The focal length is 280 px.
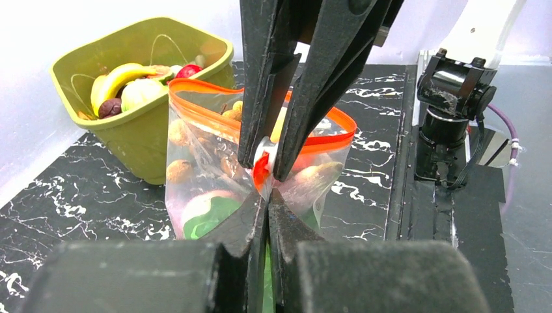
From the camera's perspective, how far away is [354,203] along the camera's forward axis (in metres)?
0.42

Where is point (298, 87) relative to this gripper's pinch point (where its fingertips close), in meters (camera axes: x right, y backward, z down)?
(0.013, 0.041, -0.046)

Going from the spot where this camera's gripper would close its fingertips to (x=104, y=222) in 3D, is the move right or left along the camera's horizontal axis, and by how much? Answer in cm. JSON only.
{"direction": "left", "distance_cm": 28.4}

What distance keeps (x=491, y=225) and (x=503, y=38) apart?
233 mm

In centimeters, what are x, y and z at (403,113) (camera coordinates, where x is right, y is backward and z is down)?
(25.3, -53.3, -8.8)

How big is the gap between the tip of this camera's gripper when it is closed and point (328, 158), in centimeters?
4.3

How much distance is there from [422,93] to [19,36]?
762 millimetres

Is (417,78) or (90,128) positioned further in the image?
(417,78)

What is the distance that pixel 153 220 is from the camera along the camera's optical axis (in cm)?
46.3

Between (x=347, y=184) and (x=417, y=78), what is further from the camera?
(x=417, y=78)

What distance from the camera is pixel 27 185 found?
1.921 ft

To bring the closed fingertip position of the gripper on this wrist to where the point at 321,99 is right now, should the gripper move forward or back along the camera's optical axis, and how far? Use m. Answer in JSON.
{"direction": "back", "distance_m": 0.020}

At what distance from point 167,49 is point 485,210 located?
2.386ft

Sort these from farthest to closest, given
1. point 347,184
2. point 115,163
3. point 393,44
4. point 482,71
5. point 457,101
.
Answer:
point 393,44
point 115,163
point 347,184
point 457,101
point 482,71

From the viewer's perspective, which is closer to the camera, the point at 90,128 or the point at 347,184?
the point at 90,128

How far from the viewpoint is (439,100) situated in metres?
0.39

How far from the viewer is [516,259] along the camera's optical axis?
12.96 inches

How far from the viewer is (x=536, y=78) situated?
534 mm

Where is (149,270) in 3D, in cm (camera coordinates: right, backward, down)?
(-1.4, -3.2, 1.3)

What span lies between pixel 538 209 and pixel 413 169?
0.16 metres

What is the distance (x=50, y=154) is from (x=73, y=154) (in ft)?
0.18

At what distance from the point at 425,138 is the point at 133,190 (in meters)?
0.52

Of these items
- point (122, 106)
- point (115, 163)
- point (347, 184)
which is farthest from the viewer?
point (115, 163)

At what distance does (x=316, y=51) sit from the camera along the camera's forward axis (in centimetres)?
10.1

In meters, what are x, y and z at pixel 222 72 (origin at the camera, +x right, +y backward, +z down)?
(-0.078, -0.456, -0.140)

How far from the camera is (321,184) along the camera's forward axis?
0.17m

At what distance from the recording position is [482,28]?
0.34 m
